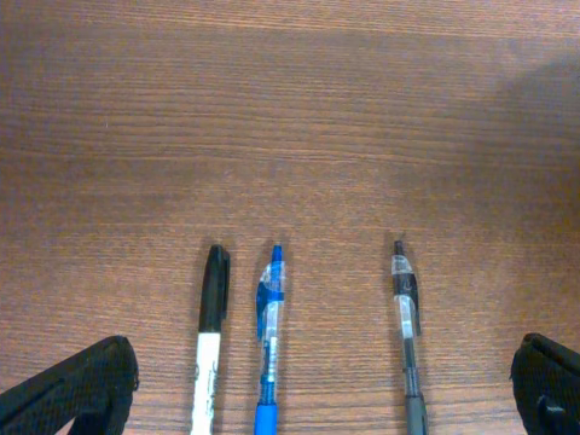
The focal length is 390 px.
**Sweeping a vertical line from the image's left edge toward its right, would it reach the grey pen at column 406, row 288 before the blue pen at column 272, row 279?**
No

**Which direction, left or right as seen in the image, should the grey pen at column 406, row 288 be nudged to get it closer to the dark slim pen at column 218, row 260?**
Left

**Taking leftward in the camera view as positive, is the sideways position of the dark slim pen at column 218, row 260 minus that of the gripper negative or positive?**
Positive

